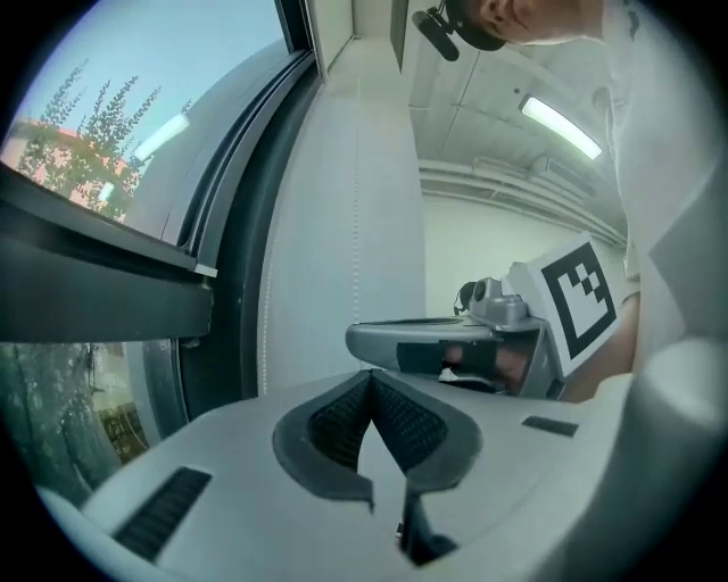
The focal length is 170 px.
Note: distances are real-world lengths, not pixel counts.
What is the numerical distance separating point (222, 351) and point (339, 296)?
0.569 ft

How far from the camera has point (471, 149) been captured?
1441 millimetres

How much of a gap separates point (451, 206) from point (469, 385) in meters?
2.308

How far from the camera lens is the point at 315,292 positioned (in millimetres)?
219

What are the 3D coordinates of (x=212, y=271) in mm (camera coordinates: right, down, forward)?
(-187, -23, 167)

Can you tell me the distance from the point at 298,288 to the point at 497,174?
2298mm

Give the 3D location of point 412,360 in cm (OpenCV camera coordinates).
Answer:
(2.8, 4.4, 9.9)

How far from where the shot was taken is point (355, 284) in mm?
219

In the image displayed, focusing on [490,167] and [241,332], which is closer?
[241,332]

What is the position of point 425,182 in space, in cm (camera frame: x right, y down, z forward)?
(70.4, -126.5, 176.9)

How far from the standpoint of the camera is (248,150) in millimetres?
188

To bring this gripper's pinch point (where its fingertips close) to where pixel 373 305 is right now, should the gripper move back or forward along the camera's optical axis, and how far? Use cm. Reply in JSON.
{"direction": "forward", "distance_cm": 10.4}

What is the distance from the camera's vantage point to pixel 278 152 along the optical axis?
0.730 feet

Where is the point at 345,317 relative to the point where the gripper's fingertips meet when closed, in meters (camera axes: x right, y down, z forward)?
(-0.034, -0.018, 0.104)

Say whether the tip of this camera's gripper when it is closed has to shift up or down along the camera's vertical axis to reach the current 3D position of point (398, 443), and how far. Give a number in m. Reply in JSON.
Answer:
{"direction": "down", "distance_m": 0.034}

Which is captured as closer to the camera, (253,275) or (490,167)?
(253,275)

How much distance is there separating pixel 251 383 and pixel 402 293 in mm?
235

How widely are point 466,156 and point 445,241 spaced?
1.101 m

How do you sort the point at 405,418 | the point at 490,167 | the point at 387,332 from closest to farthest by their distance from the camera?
the point at 405,418
the point at 387,332
the point at 490,167

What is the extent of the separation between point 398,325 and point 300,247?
0.597 ft

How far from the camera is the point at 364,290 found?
8.56 inches

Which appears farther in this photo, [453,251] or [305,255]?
[453,251]

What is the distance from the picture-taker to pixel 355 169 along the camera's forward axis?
0.243 metres

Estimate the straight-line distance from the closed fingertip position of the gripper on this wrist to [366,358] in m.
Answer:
0.013

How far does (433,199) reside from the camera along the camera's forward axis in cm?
189.1

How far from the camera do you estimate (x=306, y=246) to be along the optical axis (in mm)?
229

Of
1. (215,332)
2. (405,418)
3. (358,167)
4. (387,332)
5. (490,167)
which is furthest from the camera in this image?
(490,167)
